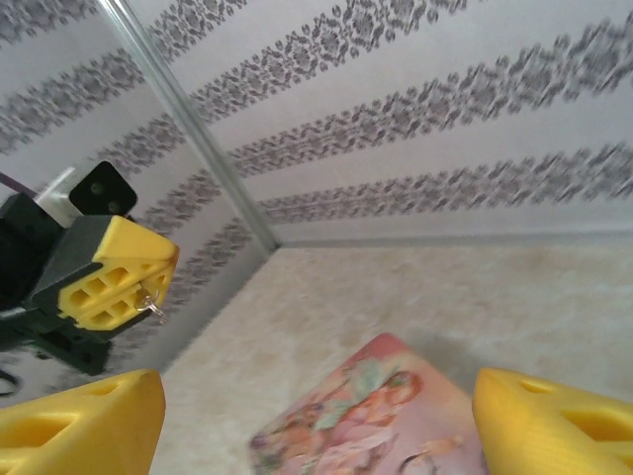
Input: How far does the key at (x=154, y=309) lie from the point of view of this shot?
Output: around 22 cm
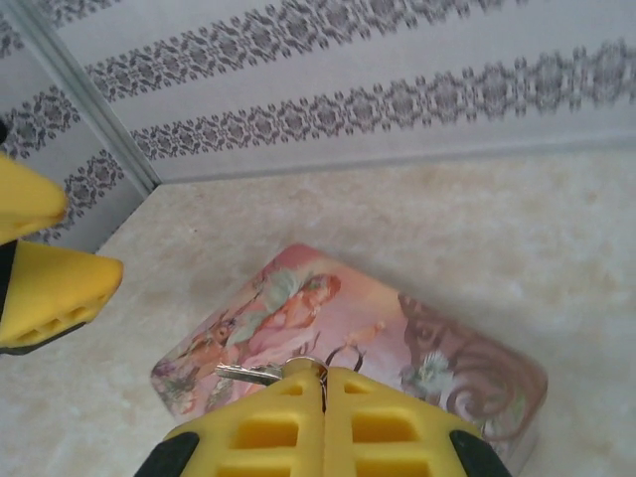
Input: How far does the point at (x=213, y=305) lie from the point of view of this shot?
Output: around 49 cm
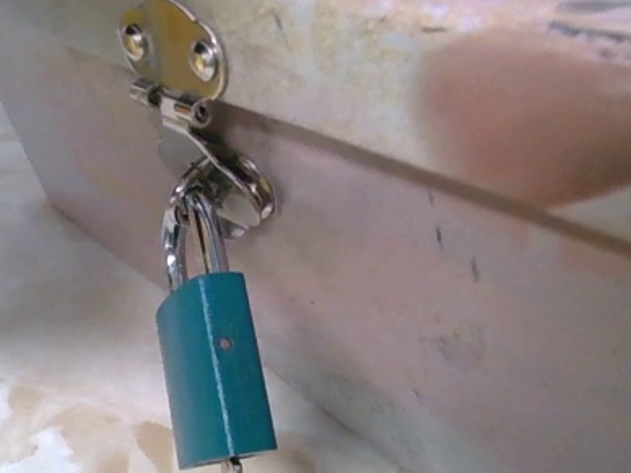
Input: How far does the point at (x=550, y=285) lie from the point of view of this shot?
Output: around 6 cm
